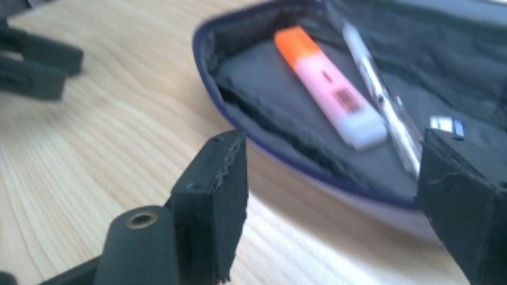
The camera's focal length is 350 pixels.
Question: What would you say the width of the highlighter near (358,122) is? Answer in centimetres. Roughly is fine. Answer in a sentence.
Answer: The highlighter near (358,122) is roughly 2 centimetres across.

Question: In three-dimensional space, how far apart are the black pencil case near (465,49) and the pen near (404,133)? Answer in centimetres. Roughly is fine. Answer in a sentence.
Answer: Measured in 3D, the distance from the black pencil case near (465,49) to the pen near (404,133) is 7 centimetres.

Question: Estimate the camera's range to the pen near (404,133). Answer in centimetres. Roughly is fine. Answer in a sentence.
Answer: The pen near (404,133) has a depth from the camera of 19 centimetres.

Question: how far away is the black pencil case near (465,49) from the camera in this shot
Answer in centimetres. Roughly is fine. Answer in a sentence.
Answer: Relative to the camera, the black pencil case near (465,49) sits at a depth of 21 centimetres.

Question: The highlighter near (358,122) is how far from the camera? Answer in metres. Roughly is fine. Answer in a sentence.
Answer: Measured from the camera, the highlighter near (358,122) is 0.19 metres away.

